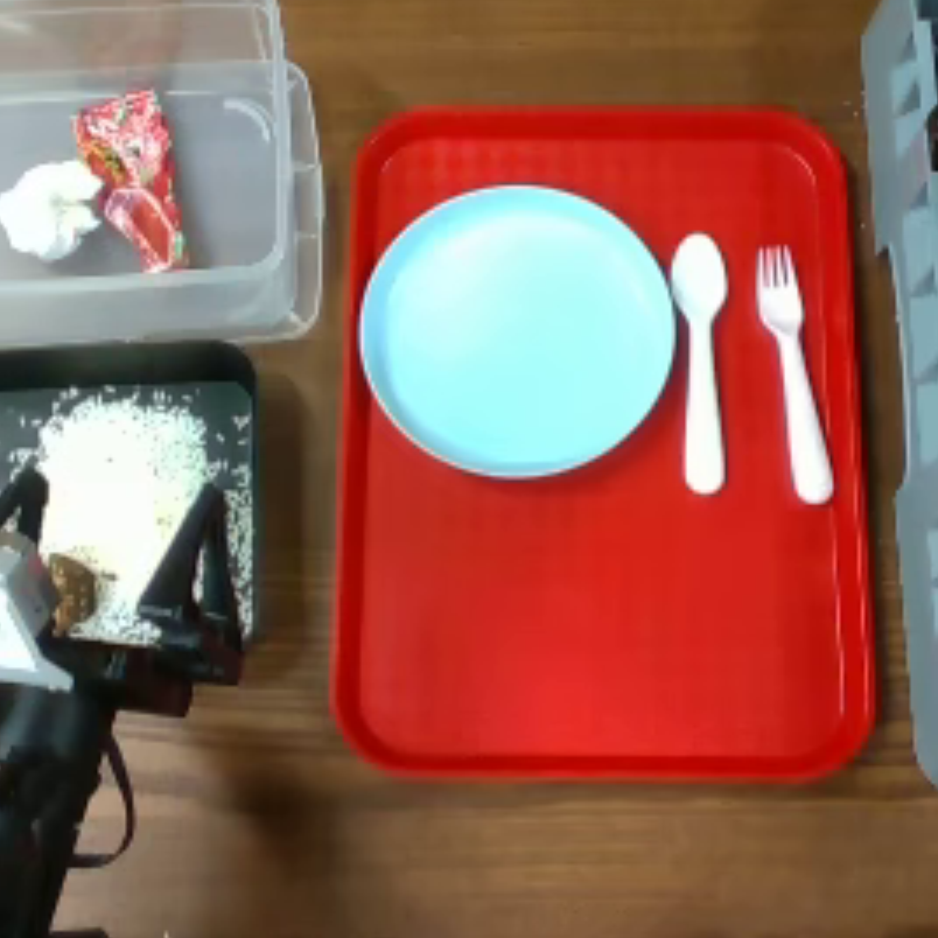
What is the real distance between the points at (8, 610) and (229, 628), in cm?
9.5
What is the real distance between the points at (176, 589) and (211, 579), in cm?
4.6
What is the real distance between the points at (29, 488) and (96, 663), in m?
0.124
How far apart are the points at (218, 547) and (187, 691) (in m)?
0.065
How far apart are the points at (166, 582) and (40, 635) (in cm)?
6.2
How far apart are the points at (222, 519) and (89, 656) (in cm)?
8.9
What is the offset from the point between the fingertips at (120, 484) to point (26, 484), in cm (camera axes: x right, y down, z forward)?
-4.7, 0.0, 0.9
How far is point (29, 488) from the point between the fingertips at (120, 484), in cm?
4.8
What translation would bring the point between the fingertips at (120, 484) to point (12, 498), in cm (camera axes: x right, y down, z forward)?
-5.0, 0.6, -0.1
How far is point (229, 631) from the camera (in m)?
0.717
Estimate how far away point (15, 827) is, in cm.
61.3
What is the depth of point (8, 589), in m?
0.758
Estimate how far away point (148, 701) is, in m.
0.698
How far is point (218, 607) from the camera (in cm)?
72.3
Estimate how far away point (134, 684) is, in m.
0.673
